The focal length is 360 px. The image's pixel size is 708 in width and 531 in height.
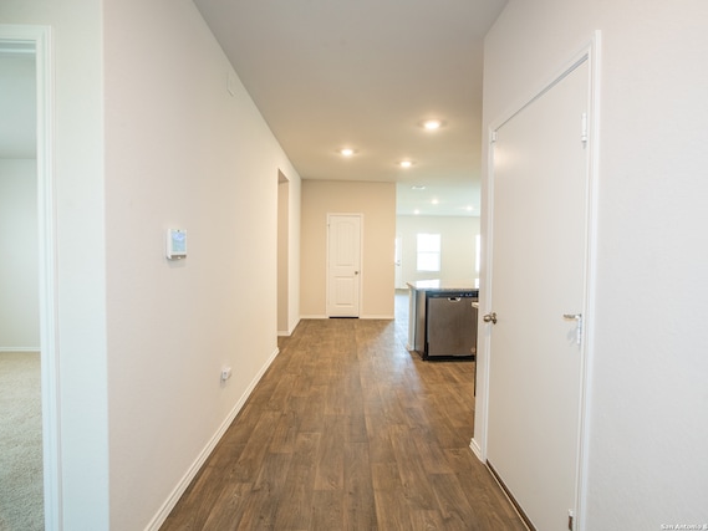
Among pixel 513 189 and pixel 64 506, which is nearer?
pixel 64 506

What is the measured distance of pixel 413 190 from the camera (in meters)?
7.70

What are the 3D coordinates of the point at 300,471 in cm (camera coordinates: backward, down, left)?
(-210, 118, 30)

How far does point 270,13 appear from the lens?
206cm

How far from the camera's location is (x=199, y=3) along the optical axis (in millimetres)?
2006

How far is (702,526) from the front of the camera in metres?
0.82

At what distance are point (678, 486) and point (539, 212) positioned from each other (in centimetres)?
106

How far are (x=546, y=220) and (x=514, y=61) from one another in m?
0.92

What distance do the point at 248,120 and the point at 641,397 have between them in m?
3.15

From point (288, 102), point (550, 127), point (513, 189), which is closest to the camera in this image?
point (550, 127)

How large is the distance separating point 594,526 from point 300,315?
601 centimetres

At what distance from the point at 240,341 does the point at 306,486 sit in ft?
4.40

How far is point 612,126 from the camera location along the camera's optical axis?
112 centimetres

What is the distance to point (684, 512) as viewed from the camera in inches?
33.9

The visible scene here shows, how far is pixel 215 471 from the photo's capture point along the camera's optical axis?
2.11 meters

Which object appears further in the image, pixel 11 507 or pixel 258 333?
pixel 258 333

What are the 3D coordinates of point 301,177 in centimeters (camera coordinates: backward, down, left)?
(-665, -160, 93)

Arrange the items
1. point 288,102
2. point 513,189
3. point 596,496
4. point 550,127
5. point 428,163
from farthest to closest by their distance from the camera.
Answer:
point 428,163
point 288,102
point 513,189
point 550,127
point 596,496

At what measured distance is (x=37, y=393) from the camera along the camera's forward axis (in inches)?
136

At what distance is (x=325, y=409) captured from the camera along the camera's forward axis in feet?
9.69

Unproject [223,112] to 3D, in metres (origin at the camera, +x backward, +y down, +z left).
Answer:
(-2.50, -1.03, 0.88)

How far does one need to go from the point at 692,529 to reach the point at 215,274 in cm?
236

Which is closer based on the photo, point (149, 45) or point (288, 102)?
point (149, 45)
